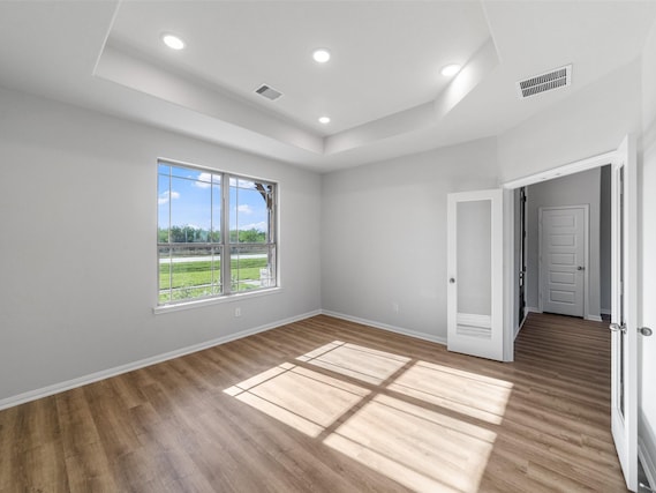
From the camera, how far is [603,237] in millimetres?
5569

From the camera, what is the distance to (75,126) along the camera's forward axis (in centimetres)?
285

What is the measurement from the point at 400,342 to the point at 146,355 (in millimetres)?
3253

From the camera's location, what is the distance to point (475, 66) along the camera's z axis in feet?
7.89

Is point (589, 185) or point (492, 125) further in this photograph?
point (589, 185)

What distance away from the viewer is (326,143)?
4.39m

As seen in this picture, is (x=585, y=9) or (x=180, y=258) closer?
(x=585, y=9)

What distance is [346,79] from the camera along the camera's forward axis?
2790 millimetres

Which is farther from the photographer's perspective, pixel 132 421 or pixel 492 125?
pixel 492 125

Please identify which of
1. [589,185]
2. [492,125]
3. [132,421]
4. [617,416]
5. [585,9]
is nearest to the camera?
[585,9]

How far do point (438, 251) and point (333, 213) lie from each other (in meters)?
2.10

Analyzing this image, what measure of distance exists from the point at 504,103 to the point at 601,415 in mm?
2839

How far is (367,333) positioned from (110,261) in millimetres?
3512

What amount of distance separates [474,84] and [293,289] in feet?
12.9

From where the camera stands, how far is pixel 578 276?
5361mm

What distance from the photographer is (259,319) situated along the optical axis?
4.59 metres

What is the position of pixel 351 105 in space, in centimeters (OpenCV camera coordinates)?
(27, -165, 335)

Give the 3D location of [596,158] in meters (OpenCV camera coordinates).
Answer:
(2.17, -0.71, 2.28)

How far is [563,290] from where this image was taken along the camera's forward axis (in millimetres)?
5515

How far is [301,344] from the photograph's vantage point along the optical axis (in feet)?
13.2

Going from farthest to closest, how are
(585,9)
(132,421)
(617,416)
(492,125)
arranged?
(492,125) → (132,421) → (617,416) → (585,9)

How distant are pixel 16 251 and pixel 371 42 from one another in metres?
3.53

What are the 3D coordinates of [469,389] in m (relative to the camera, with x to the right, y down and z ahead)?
(1.39, 1.40, 2.77)
